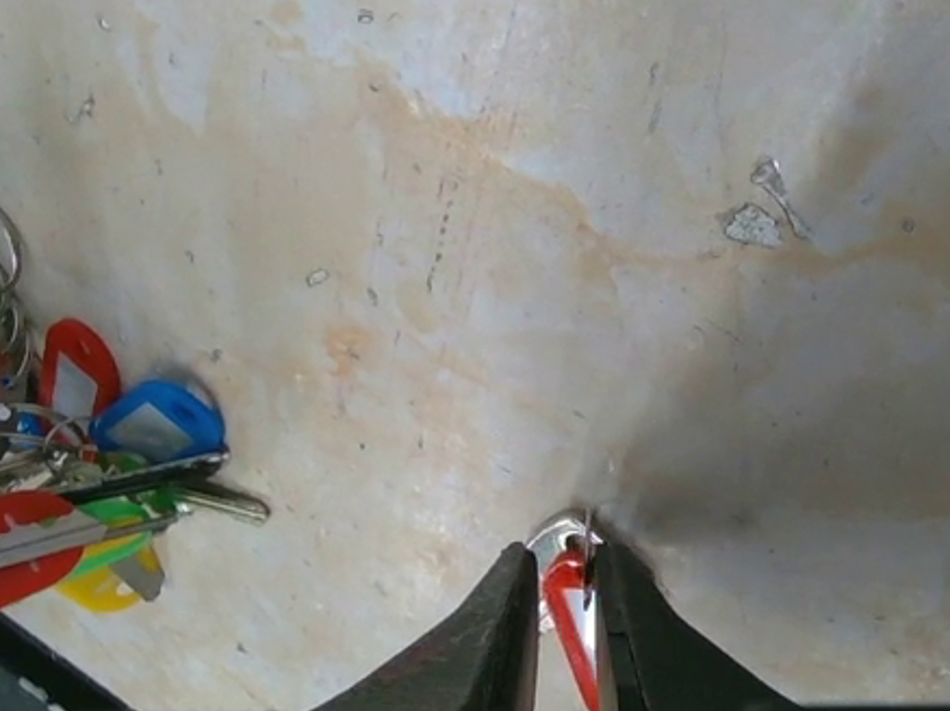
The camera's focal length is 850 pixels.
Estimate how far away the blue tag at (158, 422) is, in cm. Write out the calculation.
True span ≈ 1.9 cm
Edges: (158, 380), (158, 460)
Span in the image = 460 - 380 = 80 px
Depth = focal length · true span / span in the image = 850 · 1.9 / 80 = 20.2 cm
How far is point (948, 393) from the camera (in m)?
0.115
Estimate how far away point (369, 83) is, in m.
0.134
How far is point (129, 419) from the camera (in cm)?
19.9
